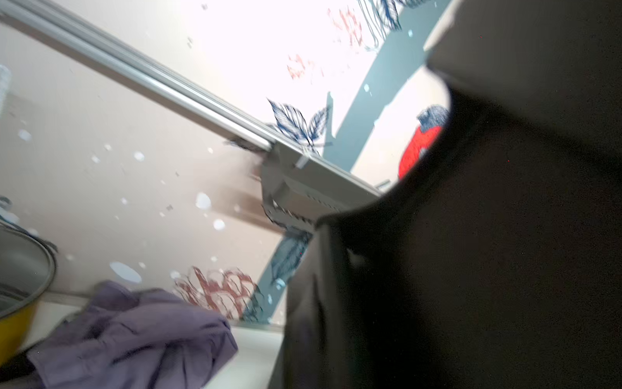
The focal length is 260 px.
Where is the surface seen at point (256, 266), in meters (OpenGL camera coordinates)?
(-0.134, -0.165, -0.636)

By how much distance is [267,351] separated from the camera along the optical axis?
2.003 ft

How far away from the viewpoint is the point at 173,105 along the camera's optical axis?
432 mm

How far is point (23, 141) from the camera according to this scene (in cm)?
37.5

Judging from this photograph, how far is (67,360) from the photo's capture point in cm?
26.9

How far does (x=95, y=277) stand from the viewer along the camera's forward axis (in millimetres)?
496

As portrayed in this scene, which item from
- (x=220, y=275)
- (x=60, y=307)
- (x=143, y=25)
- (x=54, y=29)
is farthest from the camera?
(x=220, y=275)

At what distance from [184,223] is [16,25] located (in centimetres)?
35.1

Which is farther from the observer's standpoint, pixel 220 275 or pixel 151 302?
pixel 220 275

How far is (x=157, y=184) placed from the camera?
0.473 metres

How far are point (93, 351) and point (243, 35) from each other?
45.6 cm

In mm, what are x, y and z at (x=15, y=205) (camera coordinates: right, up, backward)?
(-474, -16, -403)

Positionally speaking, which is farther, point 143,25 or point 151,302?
point 151,302

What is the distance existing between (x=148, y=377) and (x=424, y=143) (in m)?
0.697

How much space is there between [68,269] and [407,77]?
0.767 m

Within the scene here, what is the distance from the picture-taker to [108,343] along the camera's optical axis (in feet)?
0.983

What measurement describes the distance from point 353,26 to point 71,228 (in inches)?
24.29

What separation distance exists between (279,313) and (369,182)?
0.415m

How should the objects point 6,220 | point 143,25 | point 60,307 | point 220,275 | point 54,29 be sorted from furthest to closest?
point 220,275 → point 60,307 → point 6,220 → point 143,25 → point 54,29

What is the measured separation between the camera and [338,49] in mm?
499

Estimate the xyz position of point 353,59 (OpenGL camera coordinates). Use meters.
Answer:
(0.082, 0.251, -0.519)

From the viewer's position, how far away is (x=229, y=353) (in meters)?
0.456

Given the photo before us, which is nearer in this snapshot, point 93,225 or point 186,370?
point 186,370
